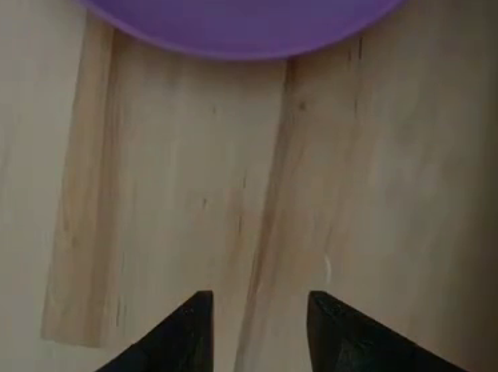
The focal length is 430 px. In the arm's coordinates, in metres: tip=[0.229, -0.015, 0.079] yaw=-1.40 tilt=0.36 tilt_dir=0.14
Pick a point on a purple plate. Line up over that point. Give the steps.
Purple plate: at (212, 27)
Where the gripper would land: (249, 284)
Offset right in the image ≈ -0.015 m
Offset up in the image ≈ 0.110 m
Image right, in the arm's axes = (cos(yaw), sin(yaw)) = (cos(-1.40), sin(-1.40)) = (0.170, -0.985)
Image up, in the arm's axes = (-sin(yaw), cos(yaw)) = (0.985, 0.170)
Move = offset right × image right + offset up × image up = -0.015 × (0.170, -0.985) + 0.110 × (0.985, 0.170) = (0.106, 0.033) m
Target = tip + move = (0.229, -0.015) + (0.106, 0.033) = (0.335, 0.018) m
Length of the move = √(0.106² + 0.033²) = 0.111 m
Already lined up (within 0.02 m)? 0.111 ≥ 0.02, so no
